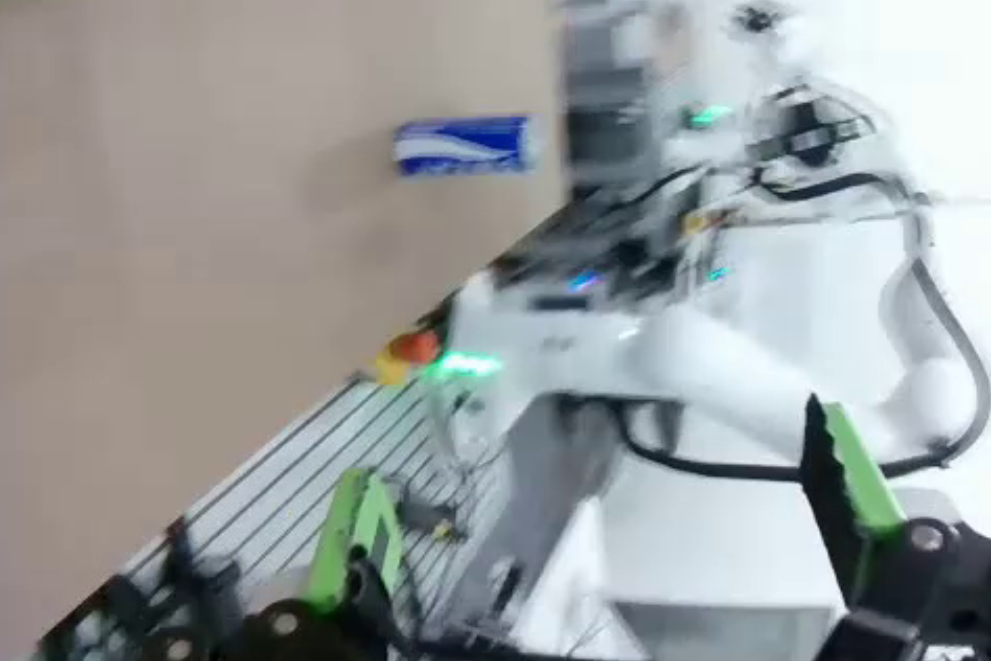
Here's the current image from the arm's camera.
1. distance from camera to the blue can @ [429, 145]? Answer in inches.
26.8
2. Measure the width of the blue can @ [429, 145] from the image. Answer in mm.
48
